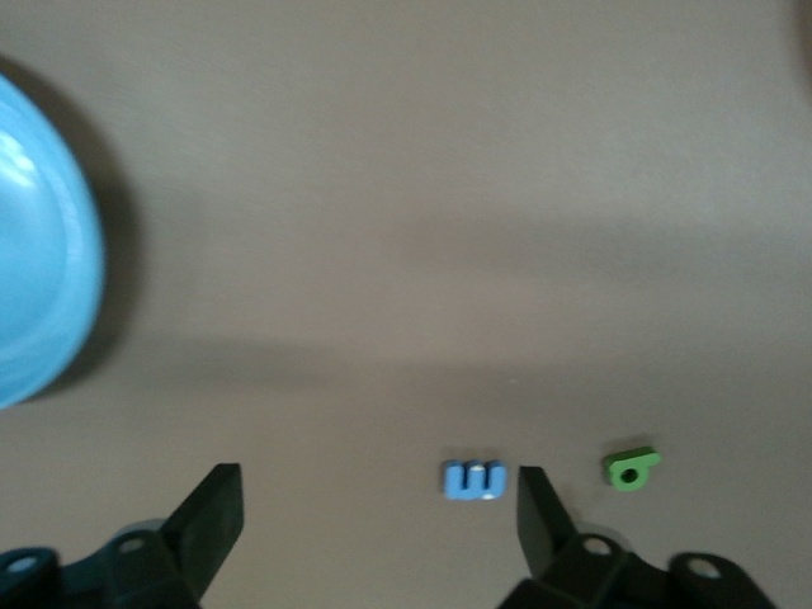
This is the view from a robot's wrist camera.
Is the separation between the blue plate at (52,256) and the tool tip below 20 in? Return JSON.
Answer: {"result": true}
